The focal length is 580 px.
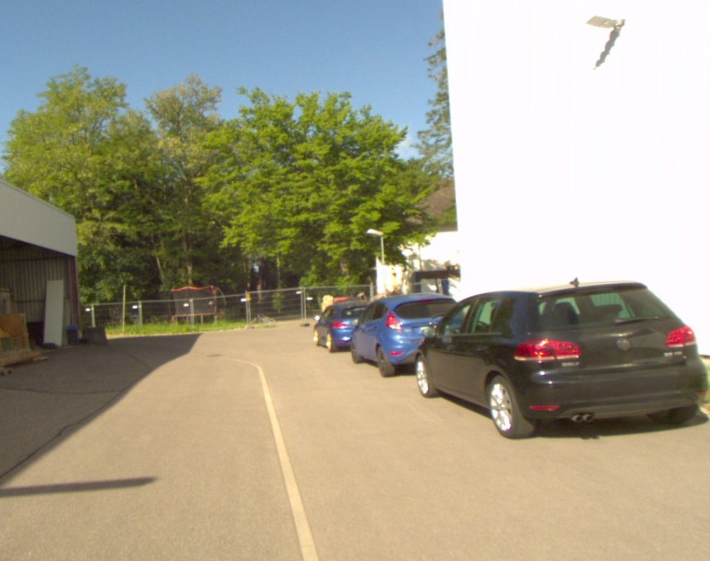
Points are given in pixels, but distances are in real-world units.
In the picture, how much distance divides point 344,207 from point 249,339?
16.0m

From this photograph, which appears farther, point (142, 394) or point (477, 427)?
point (142, 394)

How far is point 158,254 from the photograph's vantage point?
46859mm

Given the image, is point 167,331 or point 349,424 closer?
point 349,424

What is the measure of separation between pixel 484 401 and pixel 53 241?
1904 centimetres

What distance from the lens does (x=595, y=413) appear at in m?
5.49

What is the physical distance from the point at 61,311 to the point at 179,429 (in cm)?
1861

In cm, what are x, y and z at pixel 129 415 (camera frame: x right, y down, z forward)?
(-349, 206, 822)

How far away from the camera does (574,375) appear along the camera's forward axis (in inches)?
215

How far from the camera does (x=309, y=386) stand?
11.2 meters

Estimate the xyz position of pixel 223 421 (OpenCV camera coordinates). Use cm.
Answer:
(-195, 204, 805)

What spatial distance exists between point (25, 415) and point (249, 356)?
31.7 ft

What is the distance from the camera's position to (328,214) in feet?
111

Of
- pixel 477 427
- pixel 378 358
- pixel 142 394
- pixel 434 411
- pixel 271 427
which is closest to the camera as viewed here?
pixel 477 427

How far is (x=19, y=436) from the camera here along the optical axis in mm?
6610

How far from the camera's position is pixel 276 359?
16449 mm

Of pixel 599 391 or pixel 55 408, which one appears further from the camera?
pixel 55 408

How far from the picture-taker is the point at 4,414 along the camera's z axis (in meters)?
8.11

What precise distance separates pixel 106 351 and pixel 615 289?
53.8 feet

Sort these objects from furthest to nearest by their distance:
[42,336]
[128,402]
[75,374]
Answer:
[42,336] > [75,374] > [128,402]

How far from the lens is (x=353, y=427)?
24.7 ft

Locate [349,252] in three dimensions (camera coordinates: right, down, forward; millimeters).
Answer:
(-888, -1911, 40905)

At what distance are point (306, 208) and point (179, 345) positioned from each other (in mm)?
14571
